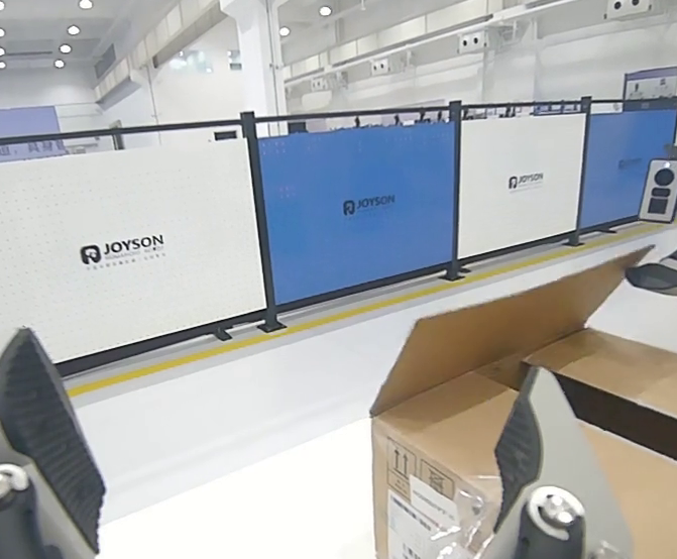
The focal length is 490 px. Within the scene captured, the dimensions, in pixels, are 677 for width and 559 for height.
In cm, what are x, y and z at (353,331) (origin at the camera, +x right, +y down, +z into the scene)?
(8.6, 28.1, 262.5)

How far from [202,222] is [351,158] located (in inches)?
36.24

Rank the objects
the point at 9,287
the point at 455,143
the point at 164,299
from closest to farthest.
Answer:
the point at 9,287 → the point at 164,299 → the point at 455,143

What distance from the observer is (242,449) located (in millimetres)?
1638

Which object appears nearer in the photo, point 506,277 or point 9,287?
point 9,287

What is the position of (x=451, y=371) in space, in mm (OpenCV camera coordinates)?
(99, 82, 432)

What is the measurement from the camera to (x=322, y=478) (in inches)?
22.06

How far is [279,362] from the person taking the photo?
2.311m

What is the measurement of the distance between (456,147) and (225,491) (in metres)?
2.981

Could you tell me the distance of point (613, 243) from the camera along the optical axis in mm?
4129

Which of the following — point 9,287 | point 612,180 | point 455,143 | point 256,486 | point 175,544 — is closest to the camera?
point 175,544

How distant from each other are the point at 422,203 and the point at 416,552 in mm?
2885

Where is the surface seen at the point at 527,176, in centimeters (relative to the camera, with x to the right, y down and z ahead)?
(129.1, -70.2, 360.8)

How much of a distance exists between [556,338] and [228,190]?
7.021ft

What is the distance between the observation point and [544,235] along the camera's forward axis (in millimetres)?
3891

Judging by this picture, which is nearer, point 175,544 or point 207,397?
point 175,544

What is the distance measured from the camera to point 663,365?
453 millimetres

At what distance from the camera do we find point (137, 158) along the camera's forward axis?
2182 mm

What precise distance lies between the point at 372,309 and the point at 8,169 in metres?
1.997

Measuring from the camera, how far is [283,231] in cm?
266.5

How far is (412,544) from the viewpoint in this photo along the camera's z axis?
38.2cm

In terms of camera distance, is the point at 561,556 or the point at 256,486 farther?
the point at 256,486

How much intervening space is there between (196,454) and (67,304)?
41.22 inches
